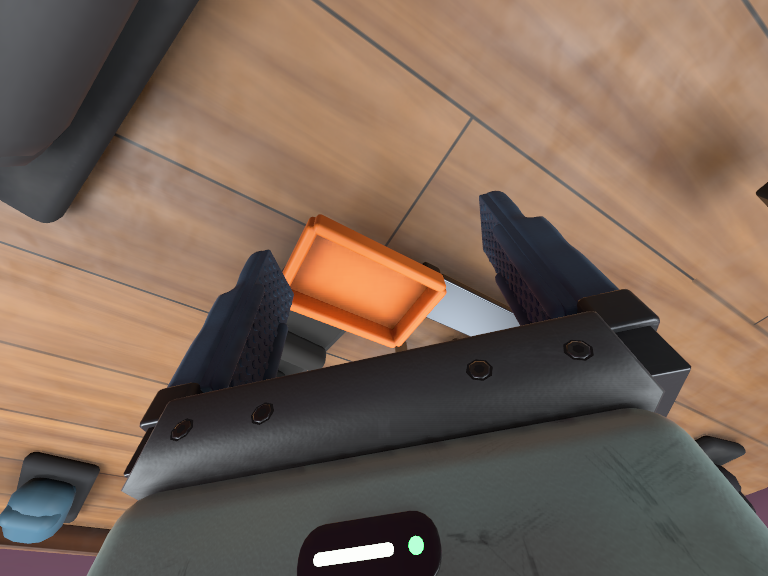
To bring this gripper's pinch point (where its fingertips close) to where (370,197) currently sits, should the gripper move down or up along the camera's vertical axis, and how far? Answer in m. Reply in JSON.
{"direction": "up", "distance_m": 0.057}

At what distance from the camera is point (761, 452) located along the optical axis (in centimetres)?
60.9

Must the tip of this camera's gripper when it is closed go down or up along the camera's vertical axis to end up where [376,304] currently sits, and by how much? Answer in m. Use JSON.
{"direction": "down", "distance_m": 0.032}

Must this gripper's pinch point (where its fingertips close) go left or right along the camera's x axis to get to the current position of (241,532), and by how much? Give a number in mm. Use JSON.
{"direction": "left", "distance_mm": 18}

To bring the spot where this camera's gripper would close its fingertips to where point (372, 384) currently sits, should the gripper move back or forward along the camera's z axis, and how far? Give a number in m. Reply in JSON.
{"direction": "back", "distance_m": 0.089}

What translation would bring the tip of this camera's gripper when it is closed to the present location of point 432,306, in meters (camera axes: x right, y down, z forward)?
(0.040, 0.032, 0.097)

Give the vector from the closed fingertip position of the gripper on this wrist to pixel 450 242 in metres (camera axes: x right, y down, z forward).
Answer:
(0.064, -0.024, 0.149)

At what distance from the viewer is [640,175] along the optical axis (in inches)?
10.75

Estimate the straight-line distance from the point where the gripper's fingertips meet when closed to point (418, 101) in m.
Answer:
0.14

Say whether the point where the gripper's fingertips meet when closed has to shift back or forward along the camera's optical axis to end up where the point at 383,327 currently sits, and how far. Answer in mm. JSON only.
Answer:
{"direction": "forward", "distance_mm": 127}

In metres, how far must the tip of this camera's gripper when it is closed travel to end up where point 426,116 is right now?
0.14

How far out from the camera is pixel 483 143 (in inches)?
9.87

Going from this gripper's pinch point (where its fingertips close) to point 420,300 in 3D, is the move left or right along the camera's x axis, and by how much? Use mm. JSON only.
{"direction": "right", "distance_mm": 32}

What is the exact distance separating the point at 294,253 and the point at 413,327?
109 millimetres

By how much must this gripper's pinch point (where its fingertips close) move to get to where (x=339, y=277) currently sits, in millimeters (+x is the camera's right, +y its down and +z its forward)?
(-31, 10, 97)

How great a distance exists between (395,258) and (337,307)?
0.07 m

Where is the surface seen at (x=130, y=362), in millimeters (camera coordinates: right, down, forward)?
(-290, 85, 373)

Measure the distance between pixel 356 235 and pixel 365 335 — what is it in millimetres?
86

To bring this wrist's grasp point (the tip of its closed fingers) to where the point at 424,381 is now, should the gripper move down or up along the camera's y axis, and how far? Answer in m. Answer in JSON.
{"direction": "down", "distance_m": 0.036}

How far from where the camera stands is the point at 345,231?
217 millimetres
